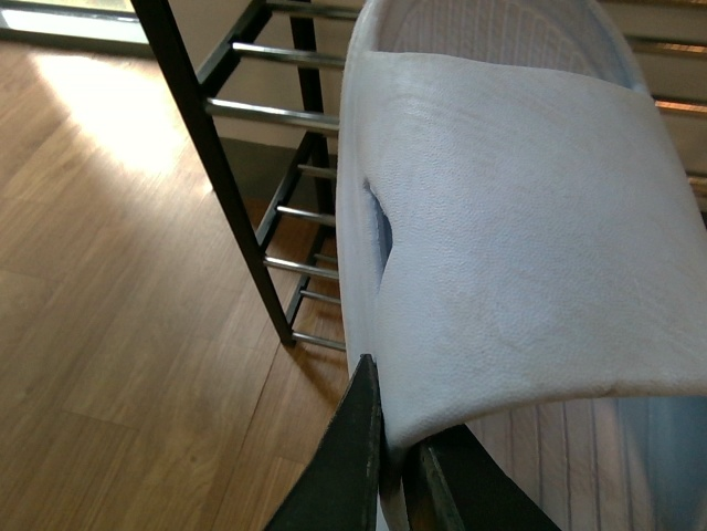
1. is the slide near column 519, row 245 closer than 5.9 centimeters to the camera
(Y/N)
N
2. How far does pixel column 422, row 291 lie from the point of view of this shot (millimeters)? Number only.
74
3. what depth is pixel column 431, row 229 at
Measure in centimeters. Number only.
7.8
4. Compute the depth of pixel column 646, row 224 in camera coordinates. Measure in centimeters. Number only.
8.2
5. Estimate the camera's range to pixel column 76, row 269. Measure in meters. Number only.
0.705
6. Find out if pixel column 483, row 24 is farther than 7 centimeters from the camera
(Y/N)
Y
